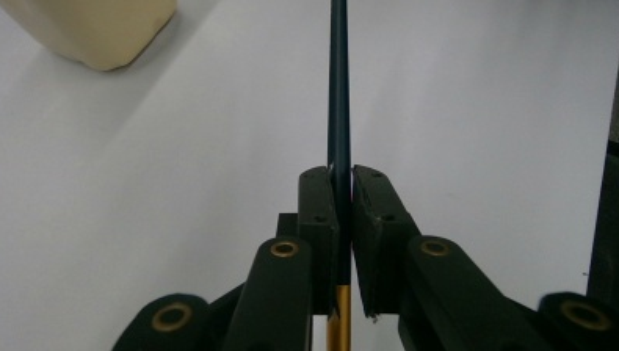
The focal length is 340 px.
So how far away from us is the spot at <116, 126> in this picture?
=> ~214 mm
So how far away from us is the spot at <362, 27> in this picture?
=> ~236 mm
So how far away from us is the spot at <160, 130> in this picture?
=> ~212 mm
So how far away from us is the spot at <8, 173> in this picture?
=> ~205 mm
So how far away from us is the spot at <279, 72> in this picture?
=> ~224 mm
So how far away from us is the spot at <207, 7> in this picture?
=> ~250 mm
